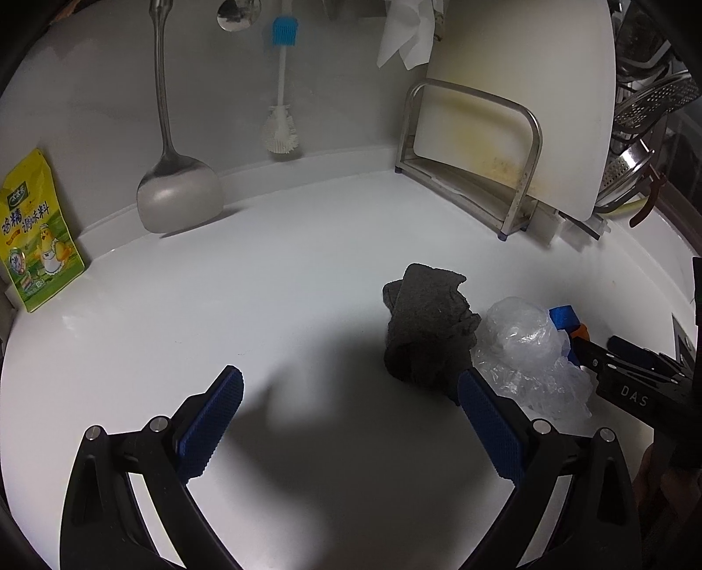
The image puts the surface at (x=441, y=73) at a depth of 26.9 centimeters.
The distance from the camera to the surface at (x=535, y=452) is 5.2 centimeters.
Looking through the camera, the surface at (x=182, y=96) is about 18.5 centimeters away.
As for the surface at (x=450, y=444) and the surface at (x=307, y=133), the farther away is the surface at (x=307, y=133).
Along the camera's viewing axis, the surface at (x=327, y=460) is 12.7 centimeters out.
Looking through the camera, the surface at (x=244, y=461) is about 11.9 centimeters away.
